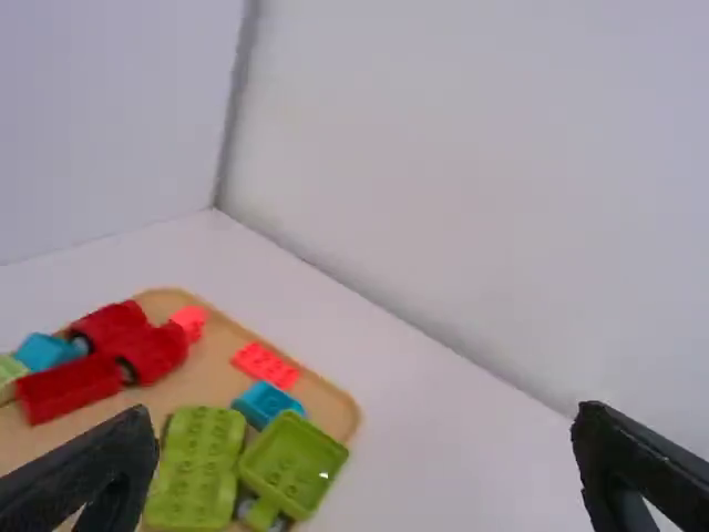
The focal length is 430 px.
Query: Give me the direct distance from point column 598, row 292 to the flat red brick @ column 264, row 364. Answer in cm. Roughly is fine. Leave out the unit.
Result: 38
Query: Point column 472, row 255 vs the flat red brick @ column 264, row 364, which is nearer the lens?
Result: flat red brick @ column 264, row 364
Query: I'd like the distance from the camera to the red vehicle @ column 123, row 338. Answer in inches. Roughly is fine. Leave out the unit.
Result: 15
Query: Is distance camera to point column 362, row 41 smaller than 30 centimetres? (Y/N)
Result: N
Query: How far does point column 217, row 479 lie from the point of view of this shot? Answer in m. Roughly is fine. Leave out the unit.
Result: 0.30
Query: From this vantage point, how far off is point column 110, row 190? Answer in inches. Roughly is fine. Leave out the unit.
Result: 20
